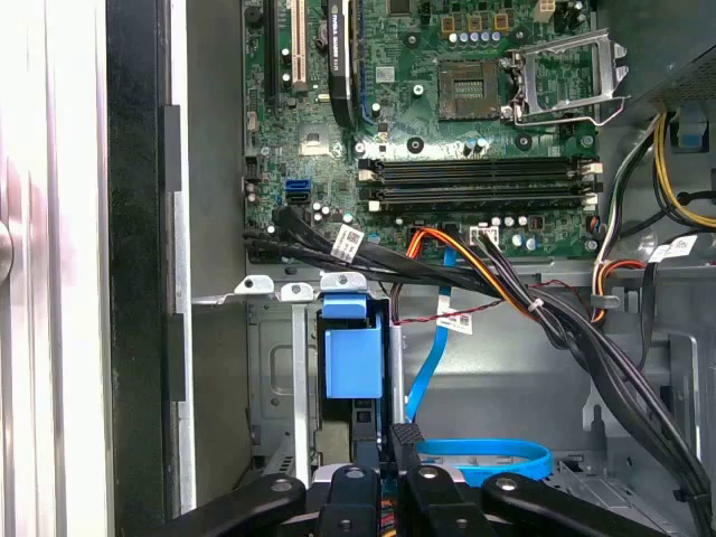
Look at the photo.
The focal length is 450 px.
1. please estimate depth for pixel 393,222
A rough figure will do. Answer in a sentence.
From the viewpoint of this photo, pixel 393,222 is 31 centimeters away.
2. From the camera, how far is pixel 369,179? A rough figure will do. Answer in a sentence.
In this image, the depth of pixel 369,179 is roughly 30 centimeters.
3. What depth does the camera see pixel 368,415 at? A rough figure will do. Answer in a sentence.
Pixel 368,415 lies at roughly 17 centimeters from the camera.
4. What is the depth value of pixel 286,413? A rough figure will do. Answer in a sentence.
Seen from the camera, pixel 286,413 lies at a depth of 33 centimeters.
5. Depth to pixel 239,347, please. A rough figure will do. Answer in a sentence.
Pixel 239,347 sits 31 centimeters from the camera.
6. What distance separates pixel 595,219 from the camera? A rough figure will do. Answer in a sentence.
Seen from the camera, pixel 595,219 lies at a depth of 30 centimeters.
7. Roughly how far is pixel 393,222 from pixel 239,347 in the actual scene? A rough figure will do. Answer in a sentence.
The estimated distance from pixel 239,347 to pixel 393,222 is 14 centimeters.
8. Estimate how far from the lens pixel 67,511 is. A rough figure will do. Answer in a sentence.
The camera sees pixel 67,511 at a depth of 34 centimeters.
